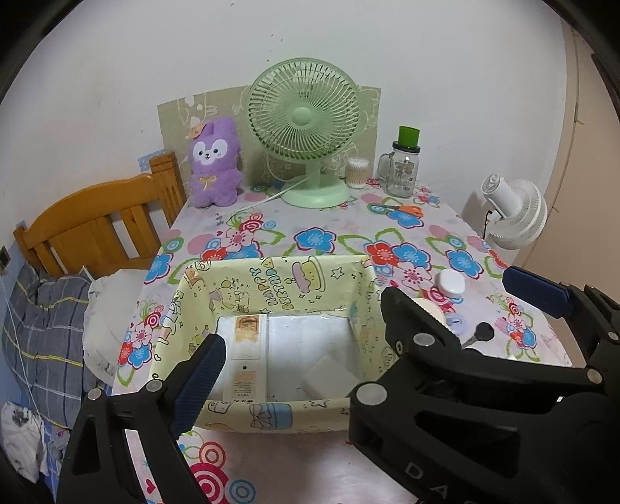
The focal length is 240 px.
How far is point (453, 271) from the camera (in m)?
0.342
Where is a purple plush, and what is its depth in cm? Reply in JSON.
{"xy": [214, 167], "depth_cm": 48.2}
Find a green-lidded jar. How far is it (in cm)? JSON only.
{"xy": [403, 167], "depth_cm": 52.3}
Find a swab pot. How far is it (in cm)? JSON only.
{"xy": [357, 172], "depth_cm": 58.2}
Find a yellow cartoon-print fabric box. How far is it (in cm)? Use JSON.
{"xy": [279, 278], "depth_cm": 25.2}
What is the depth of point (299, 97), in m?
0.329
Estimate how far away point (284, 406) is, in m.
0.135
